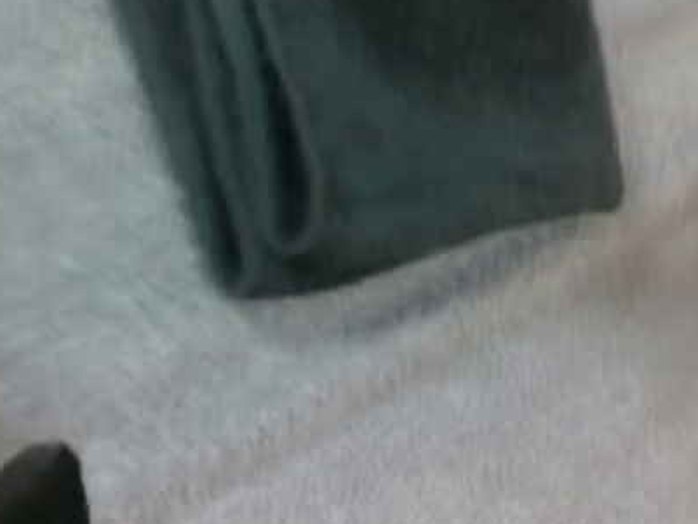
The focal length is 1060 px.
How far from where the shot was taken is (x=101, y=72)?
0.29 metres

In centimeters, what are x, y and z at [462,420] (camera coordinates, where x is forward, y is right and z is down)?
(33.2, 3.5, 5.0)

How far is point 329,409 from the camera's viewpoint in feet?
1.00

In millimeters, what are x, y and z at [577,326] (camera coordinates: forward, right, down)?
(367, 79, 22)

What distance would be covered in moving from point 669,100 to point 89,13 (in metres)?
0.23

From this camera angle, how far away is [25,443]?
0.848 feet

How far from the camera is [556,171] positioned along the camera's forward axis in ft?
1.16

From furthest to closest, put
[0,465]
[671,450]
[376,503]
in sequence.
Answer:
[671,450]
[376,503]
[0,465]

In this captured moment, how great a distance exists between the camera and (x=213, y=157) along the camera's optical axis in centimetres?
29.7

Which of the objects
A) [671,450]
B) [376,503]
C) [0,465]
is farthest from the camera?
[671,450]

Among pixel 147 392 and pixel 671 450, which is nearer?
pixel 147 392

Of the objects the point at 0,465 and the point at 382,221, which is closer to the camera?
the point at 0,465

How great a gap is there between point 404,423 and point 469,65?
0.11 metres

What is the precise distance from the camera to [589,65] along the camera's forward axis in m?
0.36

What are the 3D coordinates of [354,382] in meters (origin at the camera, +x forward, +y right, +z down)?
(0.313, 0.002, 0.035)

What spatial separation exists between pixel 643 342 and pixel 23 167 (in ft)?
0.74

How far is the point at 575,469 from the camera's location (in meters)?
0.35

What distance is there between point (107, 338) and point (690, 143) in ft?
0.83

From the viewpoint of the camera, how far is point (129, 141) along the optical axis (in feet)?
0.95

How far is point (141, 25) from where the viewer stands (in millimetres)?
297

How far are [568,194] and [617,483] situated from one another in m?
0.10

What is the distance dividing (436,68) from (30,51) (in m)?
0.12

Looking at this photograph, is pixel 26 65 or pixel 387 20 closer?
pixel 26 65
